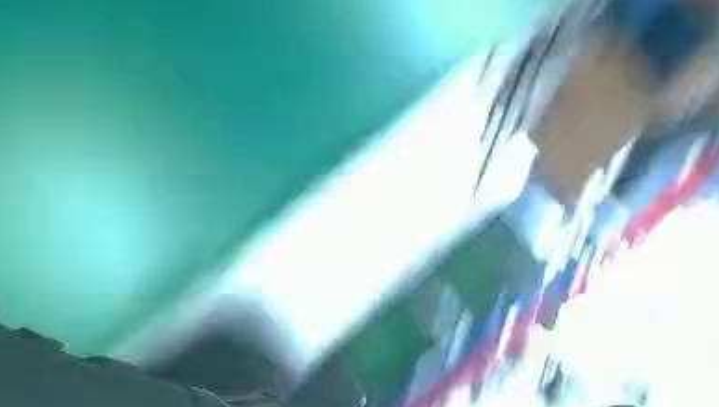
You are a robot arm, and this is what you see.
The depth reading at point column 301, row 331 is 1153 millimetres.
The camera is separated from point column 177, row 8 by 460 millimetres.
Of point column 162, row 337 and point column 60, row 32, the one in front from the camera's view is point column 60, row 32.
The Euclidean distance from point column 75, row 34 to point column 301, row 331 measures 776 millimetres.
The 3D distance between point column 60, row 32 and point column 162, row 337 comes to 463 millimetres.
